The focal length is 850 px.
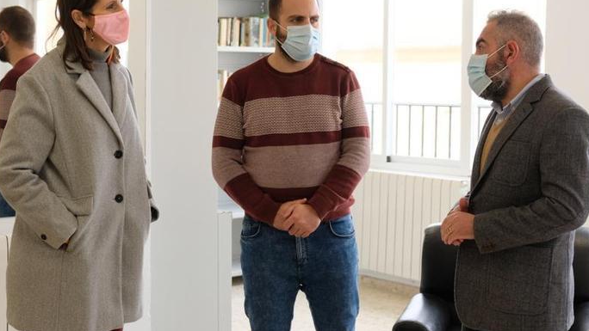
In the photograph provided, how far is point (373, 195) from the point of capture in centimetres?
608

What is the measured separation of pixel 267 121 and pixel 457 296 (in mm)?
792

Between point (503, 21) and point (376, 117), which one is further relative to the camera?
point (376, 117)

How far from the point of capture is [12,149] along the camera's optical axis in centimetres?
217

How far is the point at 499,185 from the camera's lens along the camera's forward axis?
235 centimetres

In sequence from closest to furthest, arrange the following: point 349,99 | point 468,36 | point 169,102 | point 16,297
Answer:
point 16,297, point 349,99, point 169,102, point 468,36

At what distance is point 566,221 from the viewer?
2.23 meters

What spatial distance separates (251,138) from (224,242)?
1059mm

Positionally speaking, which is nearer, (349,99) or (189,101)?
(349,99)

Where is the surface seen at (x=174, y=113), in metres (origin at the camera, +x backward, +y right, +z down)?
(-3.53, -0.50, -0.21)

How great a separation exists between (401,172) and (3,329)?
3530mm

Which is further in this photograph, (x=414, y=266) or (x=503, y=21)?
(x=414, y=266)

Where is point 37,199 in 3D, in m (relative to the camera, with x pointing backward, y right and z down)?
(-2.17, -0.65, 0.09)

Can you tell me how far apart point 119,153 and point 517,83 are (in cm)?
113

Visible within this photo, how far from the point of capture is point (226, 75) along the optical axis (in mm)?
6422

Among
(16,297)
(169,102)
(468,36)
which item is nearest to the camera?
(16,297)

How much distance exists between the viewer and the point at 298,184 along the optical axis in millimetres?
2695

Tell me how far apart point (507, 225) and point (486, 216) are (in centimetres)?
7

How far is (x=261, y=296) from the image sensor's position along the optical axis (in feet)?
8.90

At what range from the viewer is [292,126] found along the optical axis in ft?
8.82

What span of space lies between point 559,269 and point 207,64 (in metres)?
1.80

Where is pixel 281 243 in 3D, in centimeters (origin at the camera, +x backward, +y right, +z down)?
(-269, -4, 25)

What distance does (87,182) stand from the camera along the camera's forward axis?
224cm
